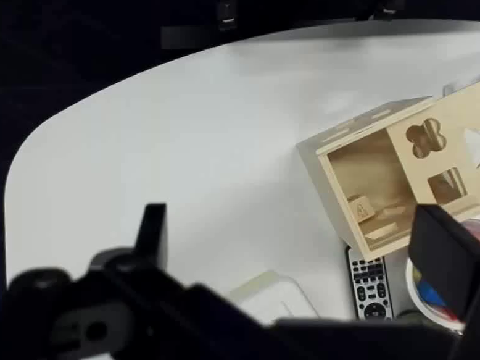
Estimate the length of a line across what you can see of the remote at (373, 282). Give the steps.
Actual span: about 4.8 cm
Opposite edges: (352, 286), (387, 280)
Span in pixels = sqrt((387 - 352)^2 + (286 - 280)^2) = 36 px
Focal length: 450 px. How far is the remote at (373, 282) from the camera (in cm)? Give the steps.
Distance = focal length * actual span / span in pixels = 450 * 4.8 / 36 = 60.0 cm
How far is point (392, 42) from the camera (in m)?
0.623
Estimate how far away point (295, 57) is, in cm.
63.3
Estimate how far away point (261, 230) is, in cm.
65.9
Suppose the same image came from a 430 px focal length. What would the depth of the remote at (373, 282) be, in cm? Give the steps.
Distance = focal length * actual span / span in pixels = 430 * 4.8 / 36 = 57.3 cm
